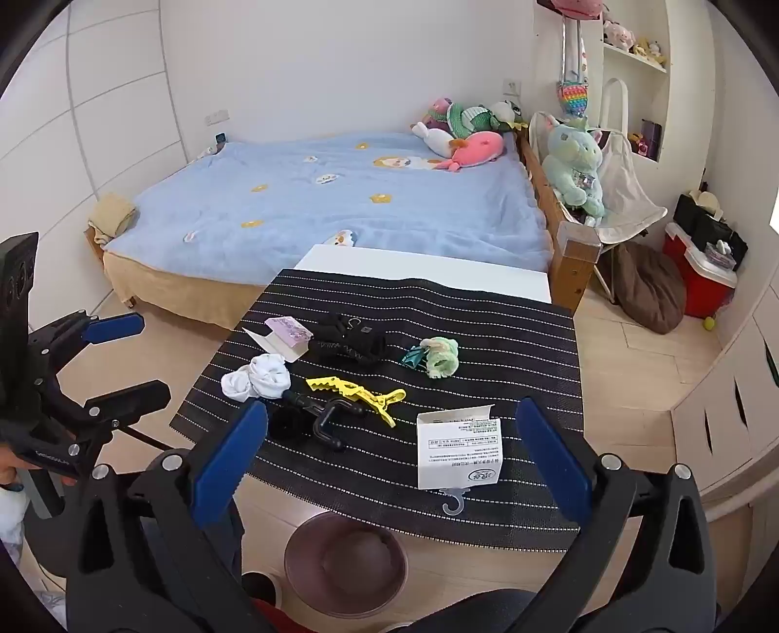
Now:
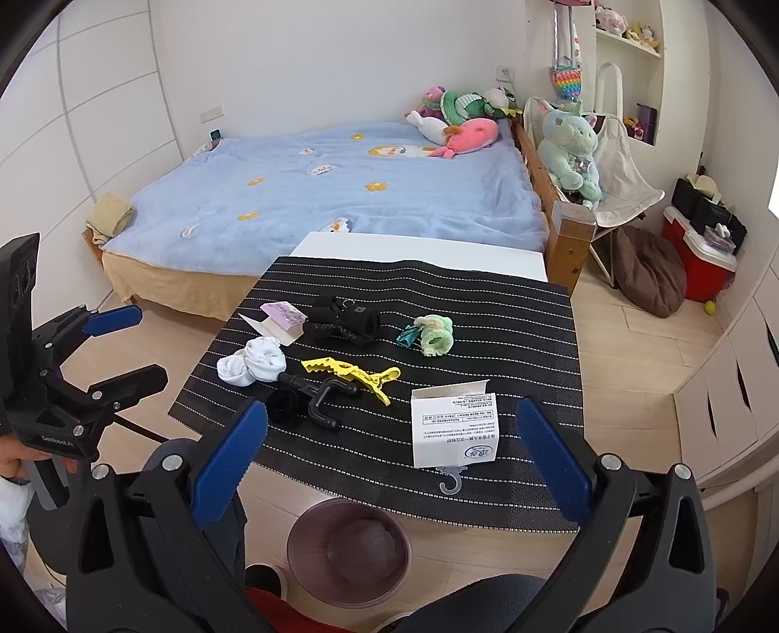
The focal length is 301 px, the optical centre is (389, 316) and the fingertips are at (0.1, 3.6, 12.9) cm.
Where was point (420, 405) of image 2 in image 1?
[427, 430]
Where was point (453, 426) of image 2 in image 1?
[458, 450]
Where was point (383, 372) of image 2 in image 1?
[389, 393]
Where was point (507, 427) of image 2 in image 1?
[510, 450]
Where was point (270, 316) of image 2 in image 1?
[275, 331]
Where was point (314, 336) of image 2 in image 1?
[320, 354]
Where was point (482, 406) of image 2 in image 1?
[487, 432]
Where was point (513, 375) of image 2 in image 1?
[517, 398]
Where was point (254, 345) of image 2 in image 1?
[259, 362]
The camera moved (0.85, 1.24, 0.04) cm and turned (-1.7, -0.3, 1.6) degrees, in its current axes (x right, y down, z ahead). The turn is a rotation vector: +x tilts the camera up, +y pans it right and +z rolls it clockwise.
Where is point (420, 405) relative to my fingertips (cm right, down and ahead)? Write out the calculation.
In image 1: (427, 430)
Lens distortion: too large to triangulate
Depth ~ 21.4 cm
Right of the camera ~ 2.3 cm
Down from the camera ~ 6.6 cm
Offset = (right, down, depth) - fingertips = (2.3, 6.6, 21.4) - (0.1, 3.6, 12.9) = (2.2, 3.0, 8.5) cm
Would the fingertips close on that exact spot? no
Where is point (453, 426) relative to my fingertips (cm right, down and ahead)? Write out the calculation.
In image 1: (458, 450)
Lens distortion: too large to triangulate
Depth ~ 20.5 cm
Right of the camera ~ 4.7 cm
Down from the camera ~ 8.0 cm
Offset = (right, down, depth) - fingertips = (4.7, 8.0, 20.5) - (0.1, 3.6, 12.9) = (4.6, 4.4, 7.6) cm
Would the fingertips close on that exact spot? no
